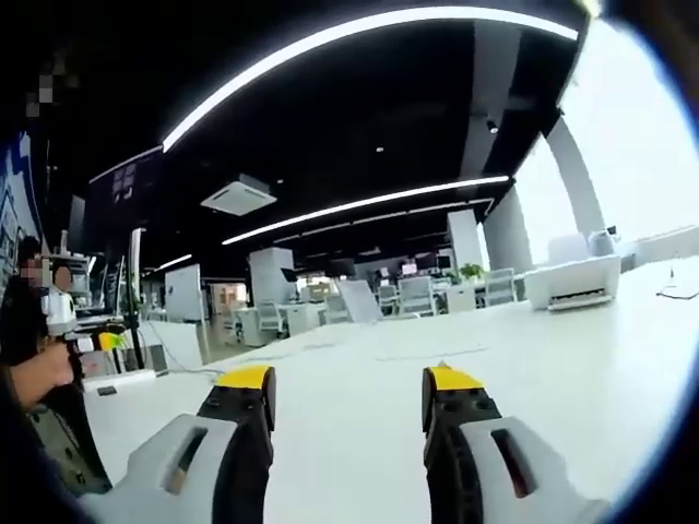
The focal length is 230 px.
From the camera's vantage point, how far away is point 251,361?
575 millimetres

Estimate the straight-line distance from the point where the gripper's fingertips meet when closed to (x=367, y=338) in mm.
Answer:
689

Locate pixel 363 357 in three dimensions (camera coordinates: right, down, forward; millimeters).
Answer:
(37, 239, 561)

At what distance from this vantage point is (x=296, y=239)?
5.307 meters

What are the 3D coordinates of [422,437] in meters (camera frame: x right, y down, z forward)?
(0.082, 0.193, 0.195)

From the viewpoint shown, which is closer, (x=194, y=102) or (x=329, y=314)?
(x=194, y=102)

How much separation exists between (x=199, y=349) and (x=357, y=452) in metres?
2.107

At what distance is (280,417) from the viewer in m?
0.272

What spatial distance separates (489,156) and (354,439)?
4.155 metres

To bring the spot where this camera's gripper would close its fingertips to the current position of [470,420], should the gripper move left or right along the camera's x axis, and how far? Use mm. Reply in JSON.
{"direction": "right", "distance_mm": 30}

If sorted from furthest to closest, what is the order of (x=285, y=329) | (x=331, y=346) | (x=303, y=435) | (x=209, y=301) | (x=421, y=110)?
1. (x=209, y=301)
2. (x=285, y=329)
3. (x=421, y=110)
4. (x=331, y=346)
5. (x=303, y=435)

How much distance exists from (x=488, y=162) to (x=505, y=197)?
136.8cm

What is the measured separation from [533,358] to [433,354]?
0.245 metres

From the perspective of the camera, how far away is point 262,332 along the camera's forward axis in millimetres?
3956

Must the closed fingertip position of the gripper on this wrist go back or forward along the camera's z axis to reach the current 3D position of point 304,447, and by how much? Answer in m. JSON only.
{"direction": "forward", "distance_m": 0.071}

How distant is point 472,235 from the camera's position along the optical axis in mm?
5041

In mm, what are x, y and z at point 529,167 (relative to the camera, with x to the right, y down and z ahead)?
(3110, -1683, 2794)

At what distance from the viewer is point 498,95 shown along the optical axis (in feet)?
5.385

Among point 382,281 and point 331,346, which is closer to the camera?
point 331,346

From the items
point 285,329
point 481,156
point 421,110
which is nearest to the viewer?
point 421,110

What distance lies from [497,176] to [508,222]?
1.219m

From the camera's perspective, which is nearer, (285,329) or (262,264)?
(285,329)

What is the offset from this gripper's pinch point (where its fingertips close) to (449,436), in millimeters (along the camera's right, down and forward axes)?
(21, -1, -75)

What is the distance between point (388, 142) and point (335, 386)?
299.4cm

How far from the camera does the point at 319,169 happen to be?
318.0cm

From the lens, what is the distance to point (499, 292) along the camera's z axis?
8.595ft

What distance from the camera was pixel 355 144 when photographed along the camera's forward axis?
269.2 cm
